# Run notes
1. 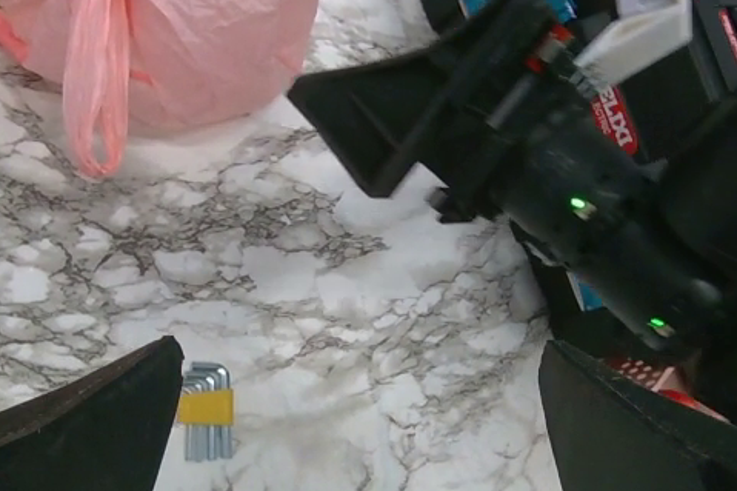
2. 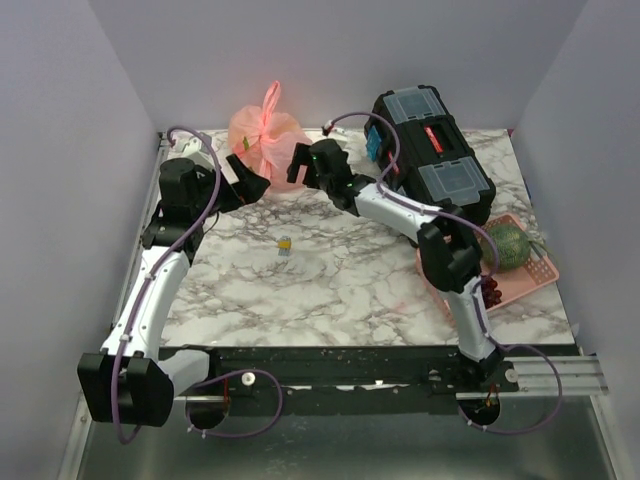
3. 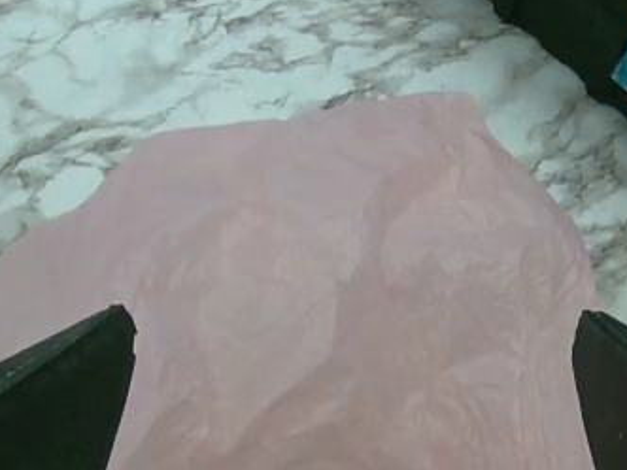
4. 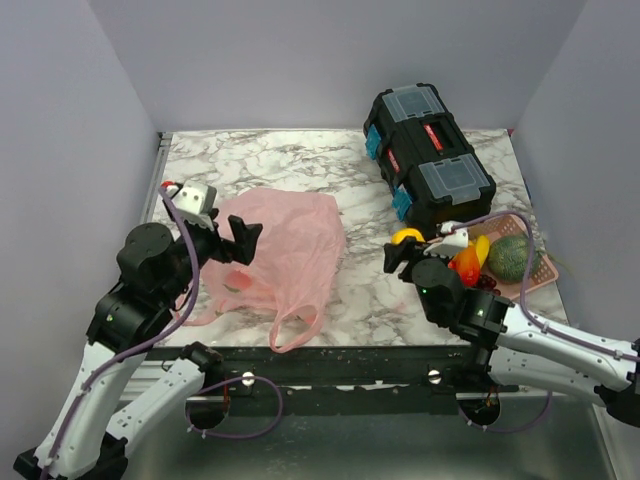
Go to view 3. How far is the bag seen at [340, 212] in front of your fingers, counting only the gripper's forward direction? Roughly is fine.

0.16 m

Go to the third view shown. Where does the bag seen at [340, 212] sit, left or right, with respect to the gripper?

left

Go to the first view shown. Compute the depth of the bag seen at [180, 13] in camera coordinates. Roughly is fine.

0.31 m

